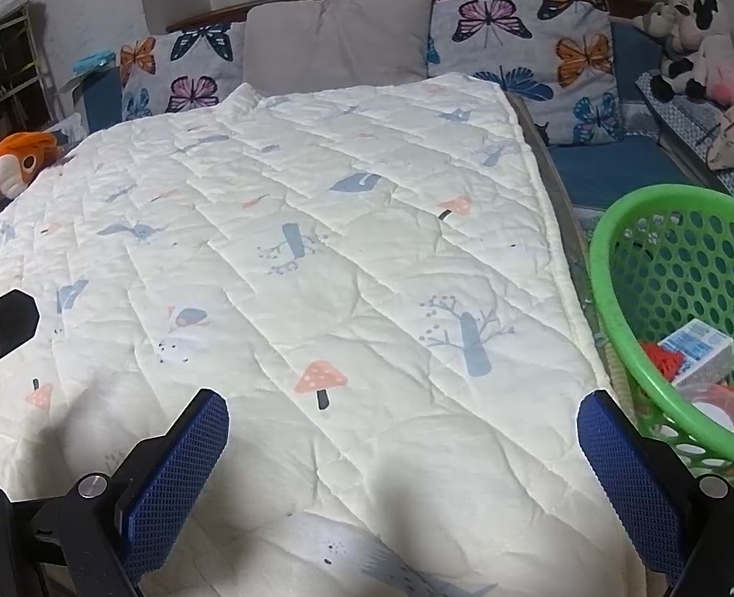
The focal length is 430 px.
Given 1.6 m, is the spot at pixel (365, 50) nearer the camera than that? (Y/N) Y
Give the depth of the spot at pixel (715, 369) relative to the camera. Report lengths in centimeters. 31.4 cm
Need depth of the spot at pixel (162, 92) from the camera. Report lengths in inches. 47.2 in
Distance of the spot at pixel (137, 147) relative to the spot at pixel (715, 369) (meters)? 0.797 m
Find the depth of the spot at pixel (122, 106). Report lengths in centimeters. 130.9 cm
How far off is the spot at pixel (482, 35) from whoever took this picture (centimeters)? 99.9 cm
